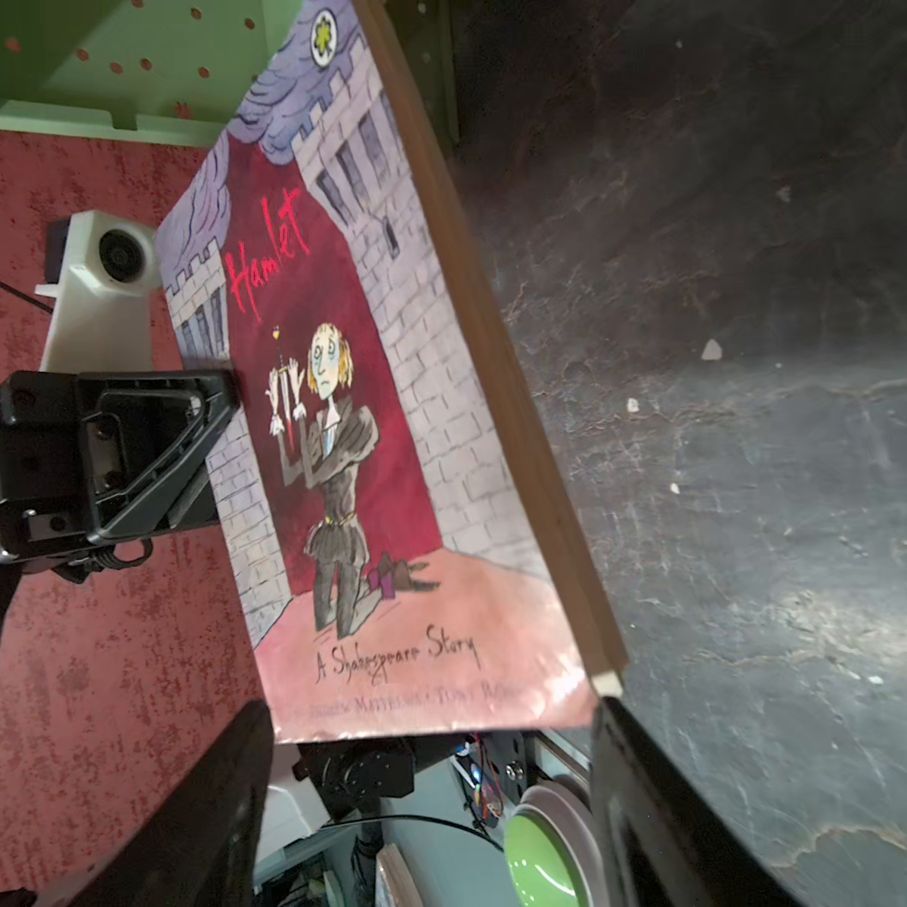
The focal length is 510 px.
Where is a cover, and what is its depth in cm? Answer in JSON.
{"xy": [399, 599], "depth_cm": 14.7}
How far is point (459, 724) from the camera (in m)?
0.136
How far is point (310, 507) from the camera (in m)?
0.169
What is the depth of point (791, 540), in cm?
20.1
